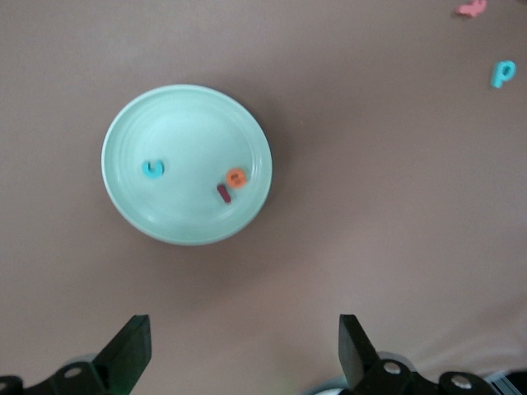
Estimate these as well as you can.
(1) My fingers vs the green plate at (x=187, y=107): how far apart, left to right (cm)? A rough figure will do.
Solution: 8 cm to the left
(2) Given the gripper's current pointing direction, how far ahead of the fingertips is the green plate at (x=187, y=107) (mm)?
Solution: about 213 mm
